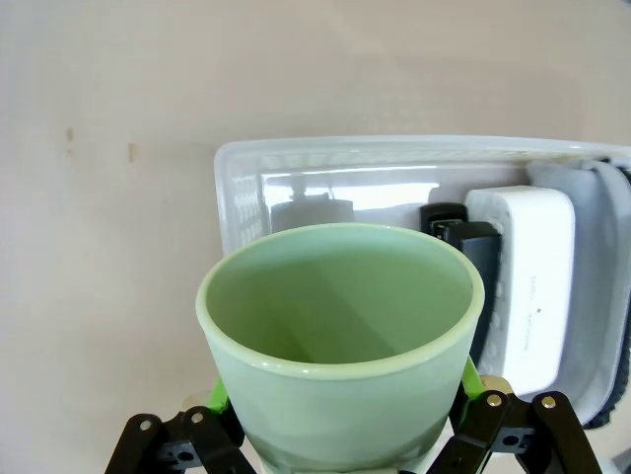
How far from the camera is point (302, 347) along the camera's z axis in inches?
5.34

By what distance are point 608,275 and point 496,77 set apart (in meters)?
0.16

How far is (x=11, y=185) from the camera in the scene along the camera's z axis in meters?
0.22

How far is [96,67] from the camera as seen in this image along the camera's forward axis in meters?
0.21

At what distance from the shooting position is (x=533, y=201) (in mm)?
175

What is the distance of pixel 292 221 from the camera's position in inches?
9.32

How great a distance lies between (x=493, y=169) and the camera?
237 millimetres

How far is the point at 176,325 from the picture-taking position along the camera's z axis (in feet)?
0.81

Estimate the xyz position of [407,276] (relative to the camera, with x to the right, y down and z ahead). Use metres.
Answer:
(0.031, 0.012, 0.120)

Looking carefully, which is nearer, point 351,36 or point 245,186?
point 245,186

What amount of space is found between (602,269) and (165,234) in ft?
0.94

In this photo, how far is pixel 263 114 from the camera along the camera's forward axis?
22.5 cm

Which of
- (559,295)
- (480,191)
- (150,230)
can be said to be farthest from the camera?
(150,230)

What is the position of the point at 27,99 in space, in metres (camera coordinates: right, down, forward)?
(-0.237, -0.117, 0.205)

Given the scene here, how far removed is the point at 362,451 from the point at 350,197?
17.9 cm

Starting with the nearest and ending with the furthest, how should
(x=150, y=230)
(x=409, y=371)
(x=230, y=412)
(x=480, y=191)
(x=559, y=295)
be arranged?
(x=409, y=371) → (x=230, y=412) → (x=559, y=295) → (x=480, y=191) → (x=150, y=230)

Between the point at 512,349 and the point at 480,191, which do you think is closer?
the point at 512,349

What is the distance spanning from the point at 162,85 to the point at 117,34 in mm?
63

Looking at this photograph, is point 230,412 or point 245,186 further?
point 245,186

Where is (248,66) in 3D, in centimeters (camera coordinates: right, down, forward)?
(-4.6, -11.8, 21.8)

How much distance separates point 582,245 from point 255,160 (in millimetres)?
194

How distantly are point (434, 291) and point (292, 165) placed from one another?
0.14 m

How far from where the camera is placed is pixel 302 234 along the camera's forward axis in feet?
0.40
